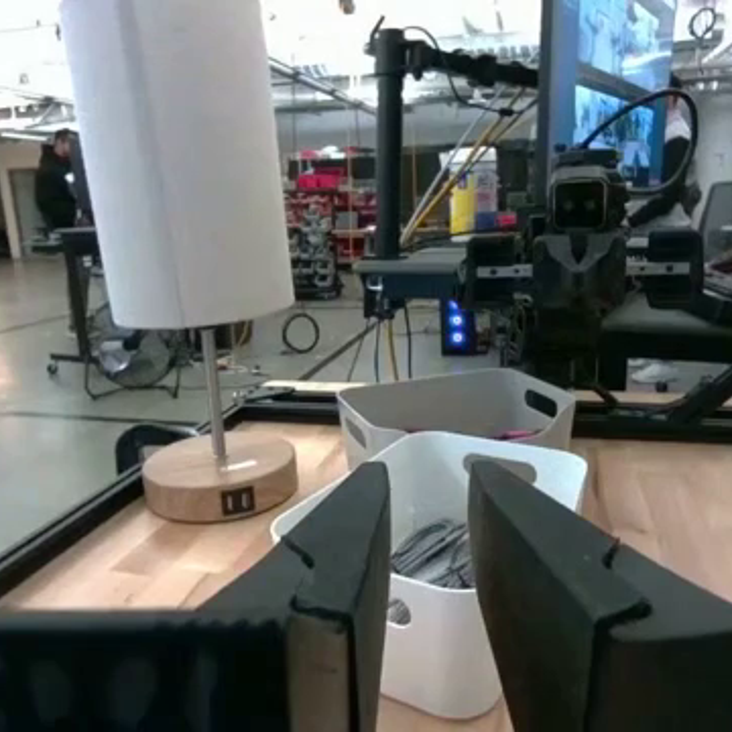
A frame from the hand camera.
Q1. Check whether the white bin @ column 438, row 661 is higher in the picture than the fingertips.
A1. No.

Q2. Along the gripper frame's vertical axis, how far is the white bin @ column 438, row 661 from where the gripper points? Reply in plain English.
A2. In the gripper's own frame, the vertical correction needed to align with the white bin @ column 438, row 661 is 0.188m down.

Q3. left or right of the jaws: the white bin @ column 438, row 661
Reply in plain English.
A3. To center on the white bin @ column 438, row 661, the arm must translate right.

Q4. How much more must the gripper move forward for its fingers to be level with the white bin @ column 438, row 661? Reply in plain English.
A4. The remaining forward travel before the fingers are even with the white bin @ column 438, row 661 is 0.158m.

